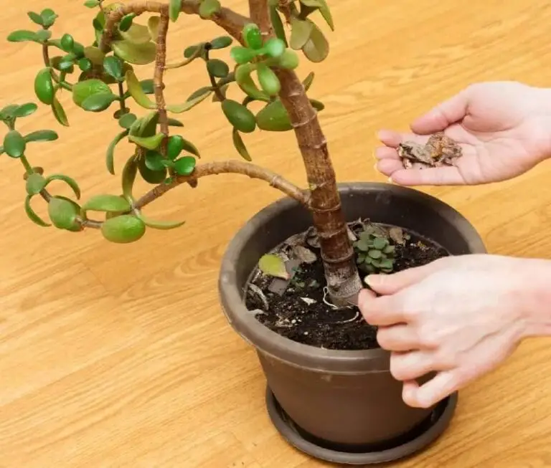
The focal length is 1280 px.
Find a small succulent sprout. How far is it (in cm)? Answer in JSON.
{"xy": [374, 251], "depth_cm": 134.9}
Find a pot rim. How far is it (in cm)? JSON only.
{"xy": [295, 347], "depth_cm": 124.0}
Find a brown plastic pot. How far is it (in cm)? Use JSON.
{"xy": [339, 378], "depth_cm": 124.8}
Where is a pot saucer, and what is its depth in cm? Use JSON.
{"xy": [364, 453], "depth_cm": 136.7}
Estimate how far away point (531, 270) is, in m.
1.19
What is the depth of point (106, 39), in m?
1.25
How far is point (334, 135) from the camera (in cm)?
177.9
